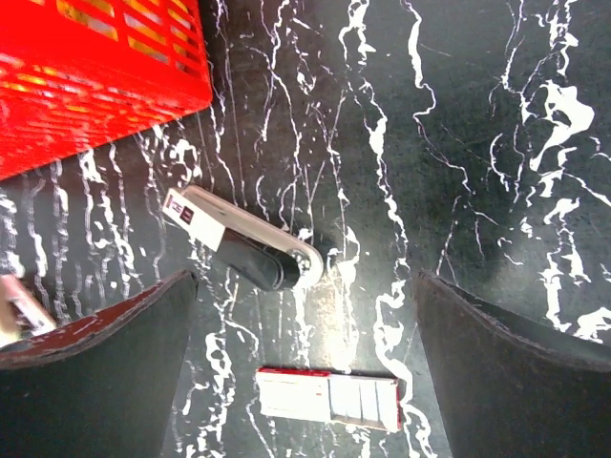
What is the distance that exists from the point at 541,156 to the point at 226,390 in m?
0.333

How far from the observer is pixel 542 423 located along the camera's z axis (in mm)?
68

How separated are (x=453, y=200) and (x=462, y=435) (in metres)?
0.199

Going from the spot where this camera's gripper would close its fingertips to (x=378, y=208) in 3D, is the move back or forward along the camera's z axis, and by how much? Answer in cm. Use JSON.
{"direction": "forward", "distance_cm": 14.6}

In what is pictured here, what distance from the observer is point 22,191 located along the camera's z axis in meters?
0.460

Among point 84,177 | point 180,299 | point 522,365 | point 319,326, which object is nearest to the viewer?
point 522,365

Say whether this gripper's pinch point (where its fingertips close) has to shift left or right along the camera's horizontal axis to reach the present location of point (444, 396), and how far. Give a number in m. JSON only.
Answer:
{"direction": "right", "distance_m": 0.044}

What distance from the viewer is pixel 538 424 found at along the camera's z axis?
6.9 cm

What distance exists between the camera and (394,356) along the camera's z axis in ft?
0.977

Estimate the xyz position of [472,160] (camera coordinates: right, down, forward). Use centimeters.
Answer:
(11.7, -5.2, 26.7)

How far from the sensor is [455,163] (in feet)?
0.889

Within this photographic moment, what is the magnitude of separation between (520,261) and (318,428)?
0.218m

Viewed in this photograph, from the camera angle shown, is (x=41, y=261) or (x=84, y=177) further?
(x=41, y=261)

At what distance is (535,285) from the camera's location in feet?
0.842

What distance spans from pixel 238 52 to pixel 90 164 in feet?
0.704

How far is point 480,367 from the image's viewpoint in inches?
3.61

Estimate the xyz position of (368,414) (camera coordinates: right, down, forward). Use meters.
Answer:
(0.048, 0.149, 0.305)

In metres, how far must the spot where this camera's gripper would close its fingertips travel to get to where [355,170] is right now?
0.170

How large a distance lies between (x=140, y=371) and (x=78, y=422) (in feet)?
0.086

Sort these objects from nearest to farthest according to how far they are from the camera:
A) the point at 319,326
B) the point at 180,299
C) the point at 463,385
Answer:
the point at 463,385 → the point at 180,299 → the point at 319,326

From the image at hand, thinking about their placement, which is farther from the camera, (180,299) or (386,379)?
(386,379)

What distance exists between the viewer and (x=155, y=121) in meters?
0.344

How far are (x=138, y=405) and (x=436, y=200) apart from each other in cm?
23.8

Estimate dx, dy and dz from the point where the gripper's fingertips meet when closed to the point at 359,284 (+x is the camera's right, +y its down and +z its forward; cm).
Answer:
(4.3, 2.3, 15.6)

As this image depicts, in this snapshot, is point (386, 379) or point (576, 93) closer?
point (576, 93)

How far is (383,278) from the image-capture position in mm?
297

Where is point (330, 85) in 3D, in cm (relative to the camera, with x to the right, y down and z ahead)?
(1.7, -12.0, 30.3)
